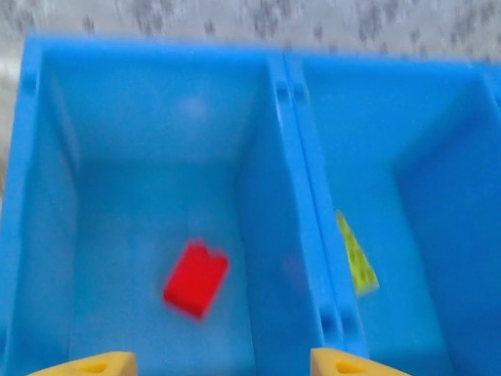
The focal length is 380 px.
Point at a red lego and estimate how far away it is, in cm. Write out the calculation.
Location: (194, 281)
Endpoints: (180, 309), (210, 252)
Span in pixels = √((210 - 180)² + (309 - 252)²) = 64 px
Real span ≈ 4.4 cm
Depth = focal length · real span / span in pixels = 380 · 4.4 / 64 = 26.1 cm
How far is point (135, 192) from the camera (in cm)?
30.5
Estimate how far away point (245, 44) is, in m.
0.399
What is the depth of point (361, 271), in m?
0.298
